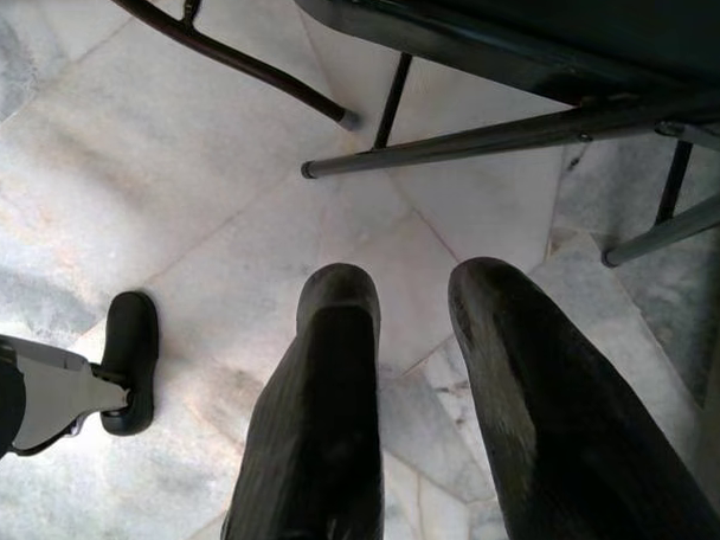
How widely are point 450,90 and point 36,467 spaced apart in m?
0.787

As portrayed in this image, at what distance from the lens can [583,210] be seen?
66.0cm

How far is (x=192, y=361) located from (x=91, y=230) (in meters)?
0.237

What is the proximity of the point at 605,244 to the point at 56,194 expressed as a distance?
77.9 centimetres

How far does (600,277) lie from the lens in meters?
0.660

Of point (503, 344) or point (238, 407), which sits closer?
point (503, 344)

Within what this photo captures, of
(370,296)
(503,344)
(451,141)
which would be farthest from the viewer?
(451,141)

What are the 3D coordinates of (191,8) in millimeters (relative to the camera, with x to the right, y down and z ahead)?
(-190, -293, 524)

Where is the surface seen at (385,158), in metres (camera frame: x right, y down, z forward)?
(0.025, -0.111, 0.473)

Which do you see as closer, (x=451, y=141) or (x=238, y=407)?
(x=451, y=141)

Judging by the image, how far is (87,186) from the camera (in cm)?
67.3

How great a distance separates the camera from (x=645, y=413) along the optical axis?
2.52 inches

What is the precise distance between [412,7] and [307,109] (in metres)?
0.427

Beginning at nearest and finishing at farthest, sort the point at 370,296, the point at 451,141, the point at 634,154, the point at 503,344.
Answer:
the point at 503,344 → the point at 370,296 → the point at 451,141 → the point at 634,154

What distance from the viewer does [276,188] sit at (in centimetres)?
66.5

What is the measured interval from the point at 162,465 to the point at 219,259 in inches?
11.71

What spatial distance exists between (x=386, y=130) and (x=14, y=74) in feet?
1.899

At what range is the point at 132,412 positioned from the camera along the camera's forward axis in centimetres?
62.4

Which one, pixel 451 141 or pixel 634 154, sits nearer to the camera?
pixel 451 141

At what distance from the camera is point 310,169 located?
0.638 meters

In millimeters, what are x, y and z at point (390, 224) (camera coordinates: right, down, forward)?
(41, -63, 663)

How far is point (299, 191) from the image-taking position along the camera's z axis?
665mm

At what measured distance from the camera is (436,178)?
66.2 cm
